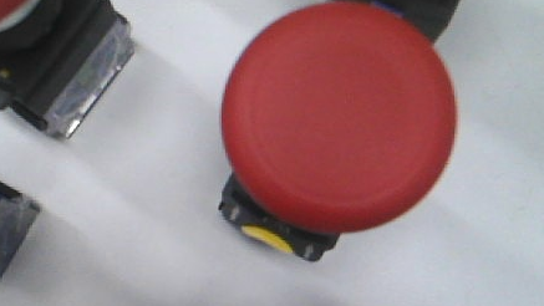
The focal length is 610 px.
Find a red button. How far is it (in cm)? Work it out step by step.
Location: (337, 112)
Edges: (225, 145), (451, 89)
Span in pixels = sqrt((451 - 225)^2 + (145 - 89)^2) = 233 px
True span ≈ 3.8 cm
Depth = focal length * true span / span in pixels = 610 * 3.8 / 233 = 9.9 cm
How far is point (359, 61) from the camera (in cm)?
10.0
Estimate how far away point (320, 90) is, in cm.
9.9
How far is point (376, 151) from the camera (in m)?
0.10
